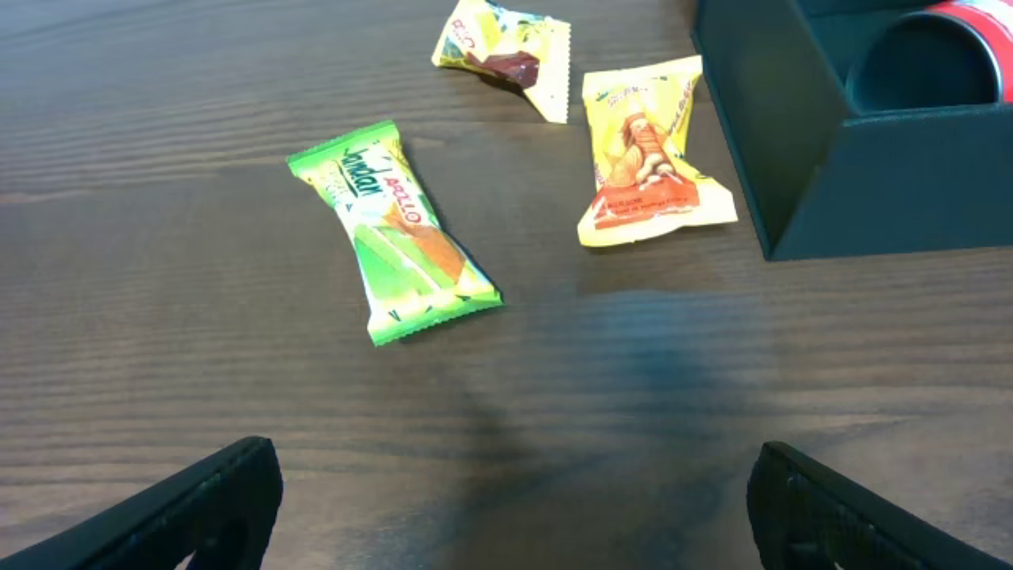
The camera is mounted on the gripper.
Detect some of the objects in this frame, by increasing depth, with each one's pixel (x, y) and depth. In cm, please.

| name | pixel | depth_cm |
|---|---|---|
| dark green box | [820, 178] | 18.2 |
| green snack packet | [415, 274] | 21.4 |
| yellow brown candy packet | [638, 119] | 23.7 |
| yellow brown candy packet | [531, 51] | 28.6 |

